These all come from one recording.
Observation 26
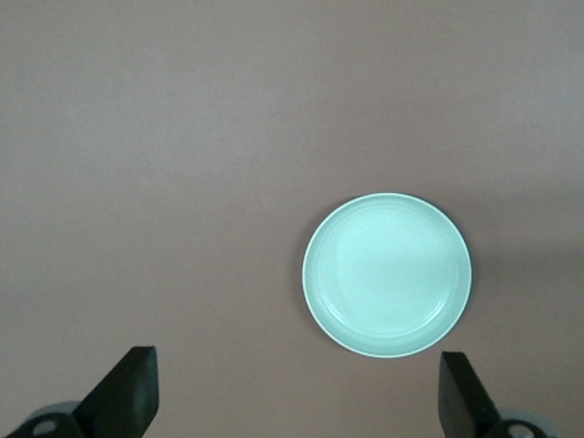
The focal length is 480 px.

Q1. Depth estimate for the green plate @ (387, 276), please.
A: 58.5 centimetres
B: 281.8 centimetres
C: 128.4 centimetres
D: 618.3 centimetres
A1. A

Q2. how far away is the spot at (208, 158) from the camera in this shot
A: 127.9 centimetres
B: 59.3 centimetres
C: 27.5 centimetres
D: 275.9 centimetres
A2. B

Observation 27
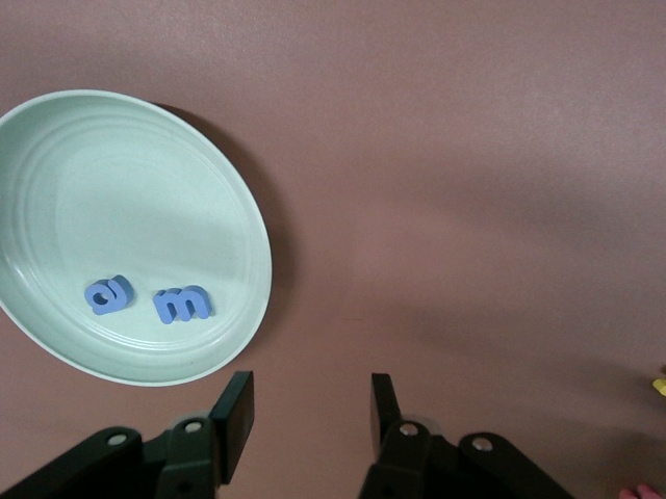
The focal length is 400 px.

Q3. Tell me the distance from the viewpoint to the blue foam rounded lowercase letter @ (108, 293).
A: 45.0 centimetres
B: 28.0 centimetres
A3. B

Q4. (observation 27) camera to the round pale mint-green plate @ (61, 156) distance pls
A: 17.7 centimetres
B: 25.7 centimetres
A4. B

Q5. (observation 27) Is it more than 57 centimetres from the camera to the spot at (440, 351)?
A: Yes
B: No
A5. B

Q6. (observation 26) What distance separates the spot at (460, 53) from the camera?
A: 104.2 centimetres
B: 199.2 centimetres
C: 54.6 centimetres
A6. C

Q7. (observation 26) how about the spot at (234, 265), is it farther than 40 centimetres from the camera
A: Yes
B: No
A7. A

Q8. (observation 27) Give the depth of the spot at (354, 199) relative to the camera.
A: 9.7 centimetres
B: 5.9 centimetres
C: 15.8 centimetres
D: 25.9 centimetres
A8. D

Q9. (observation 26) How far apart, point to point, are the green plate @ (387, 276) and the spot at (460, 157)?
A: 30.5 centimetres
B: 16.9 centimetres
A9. B

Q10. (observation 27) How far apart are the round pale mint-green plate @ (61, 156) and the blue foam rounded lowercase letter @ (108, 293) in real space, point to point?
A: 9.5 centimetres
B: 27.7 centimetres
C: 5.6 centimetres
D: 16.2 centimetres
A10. A

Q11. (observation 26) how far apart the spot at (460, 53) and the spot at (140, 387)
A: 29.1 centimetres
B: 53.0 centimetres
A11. B

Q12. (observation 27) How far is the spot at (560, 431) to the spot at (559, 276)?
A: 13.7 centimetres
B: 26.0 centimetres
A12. A

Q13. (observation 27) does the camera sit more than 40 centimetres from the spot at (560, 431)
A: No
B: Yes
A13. A

